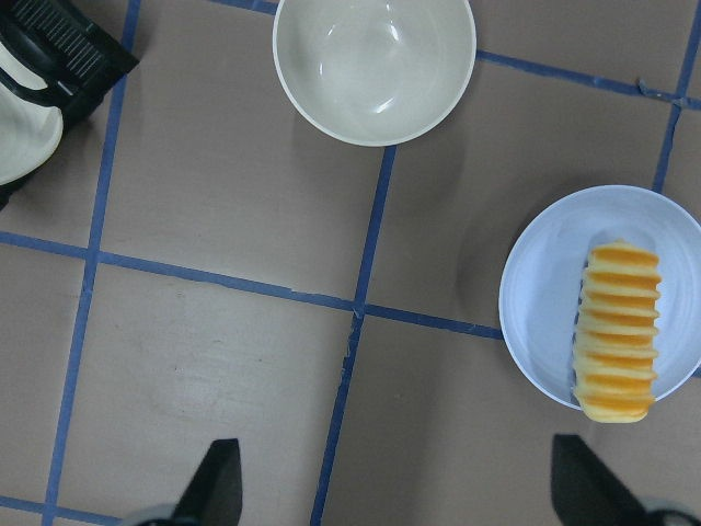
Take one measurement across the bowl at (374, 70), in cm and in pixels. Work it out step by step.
Real span ~ 14.5 cm
Opposite edges: (277, 73), (471, 73)
Span in the image = 471 - 277 = 194 px
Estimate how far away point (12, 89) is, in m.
0.379
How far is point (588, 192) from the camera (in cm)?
43.2
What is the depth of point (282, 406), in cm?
46.3
